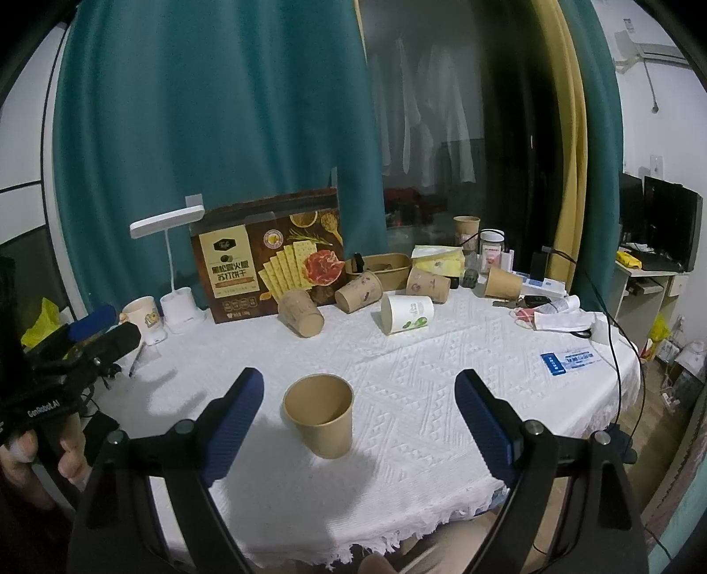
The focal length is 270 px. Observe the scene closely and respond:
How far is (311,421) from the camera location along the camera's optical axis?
0.940 feet

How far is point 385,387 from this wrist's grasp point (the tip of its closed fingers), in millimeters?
263

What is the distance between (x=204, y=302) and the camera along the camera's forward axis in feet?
2.235

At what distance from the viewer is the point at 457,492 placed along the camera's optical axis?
0.212 metres

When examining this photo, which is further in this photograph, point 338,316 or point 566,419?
point 338,316

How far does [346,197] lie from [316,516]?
0.627 metres

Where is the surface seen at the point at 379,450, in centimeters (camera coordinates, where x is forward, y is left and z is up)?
(27.7, -2.7, -18.0)

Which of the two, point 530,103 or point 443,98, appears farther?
point 443,98

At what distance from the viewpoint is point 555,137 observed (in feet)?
2.336

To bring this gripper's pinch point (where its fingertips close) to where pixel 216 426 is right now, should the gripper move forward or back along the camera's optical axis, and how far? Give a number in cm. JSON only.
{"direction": "back", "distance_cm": 5.9}

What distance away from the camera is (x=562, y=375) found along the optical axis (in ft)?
1.044

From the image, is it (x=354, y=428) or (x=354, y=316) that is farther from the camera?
(x=354, y=316)

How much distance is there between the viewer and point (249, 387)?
3.85 inches

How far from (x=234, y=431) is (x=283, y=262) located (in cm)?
50.6

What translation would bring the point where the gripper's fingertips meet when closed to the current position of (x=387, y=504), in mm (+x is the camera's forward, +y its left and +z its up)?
(83, -30, -175)

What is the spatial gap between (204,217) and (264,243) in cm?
14.4

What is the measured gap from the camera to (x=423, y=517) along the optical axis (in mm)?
199

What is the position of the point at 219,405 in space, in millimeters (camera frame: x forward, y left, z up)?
(80, 48, -39)

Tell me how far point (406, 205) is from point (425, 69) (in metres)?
0.790

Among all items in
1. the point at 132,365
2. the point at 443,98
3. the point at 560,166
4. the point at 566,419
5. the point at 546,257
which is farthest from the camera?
the point at 443,98

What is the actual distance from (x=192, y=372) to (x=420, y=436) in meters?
0.401

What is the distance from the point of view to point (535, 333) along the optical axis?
0.423m

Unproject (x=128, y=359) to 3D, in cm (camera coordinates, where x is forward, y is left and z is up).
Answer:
(43.1, 50.8, -14.4)

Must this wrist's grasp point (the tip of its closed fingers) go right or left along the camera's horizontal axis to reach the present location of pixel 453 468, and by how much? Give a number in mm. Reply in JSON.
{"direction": "right", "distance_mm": 105}

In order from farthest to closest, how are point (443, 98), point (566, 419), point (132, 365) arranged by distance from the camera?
1. point (443, 98)
2. point (132, 365)
3. point (566, 419)

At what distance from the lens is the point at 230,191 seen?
1.875 ft

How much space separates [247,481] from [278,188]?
61.7 cm
